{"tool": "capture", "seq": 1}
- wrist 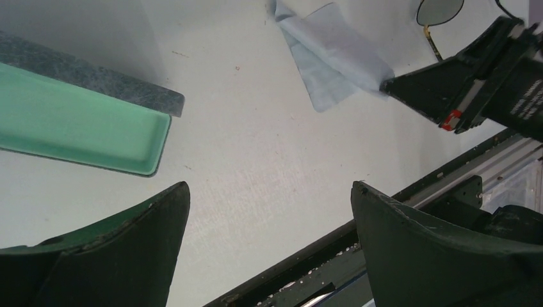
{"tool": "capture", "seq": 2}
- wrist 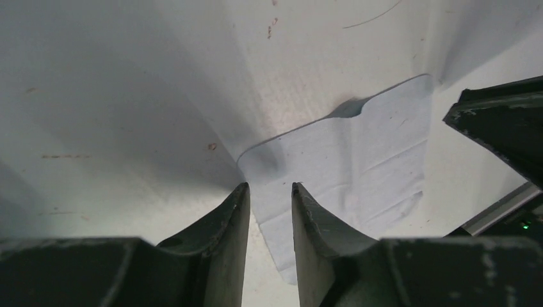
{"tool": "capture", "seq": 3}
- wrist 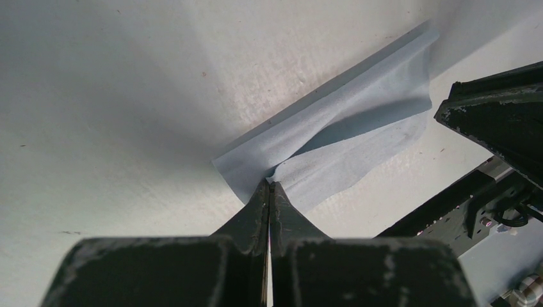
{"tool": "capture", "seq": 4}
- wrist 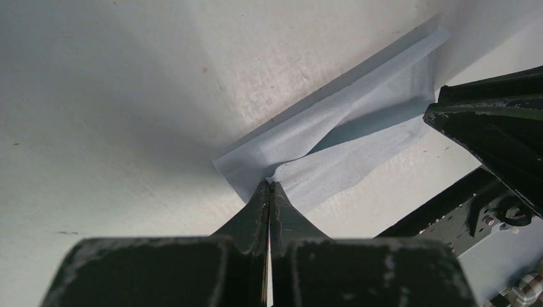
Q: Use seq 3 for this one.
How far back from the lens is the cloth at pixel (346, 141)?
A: 0.162 m
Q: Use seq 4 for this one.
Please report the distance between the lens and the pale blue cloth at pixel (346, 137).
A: 0.158 m
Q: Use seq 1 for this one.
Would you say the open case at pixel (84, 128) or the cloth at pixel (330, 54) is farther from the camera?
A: the cloth
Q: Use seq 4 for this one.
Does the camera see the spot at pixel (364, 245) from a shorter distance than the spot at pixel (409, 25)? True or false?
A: true
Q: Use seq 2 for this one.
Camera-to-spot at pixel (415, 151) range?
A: 0.198 m
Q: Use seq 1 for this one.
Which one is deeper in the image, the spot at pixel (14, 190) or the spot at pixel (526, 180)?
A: the spot at pixel (526, 180)
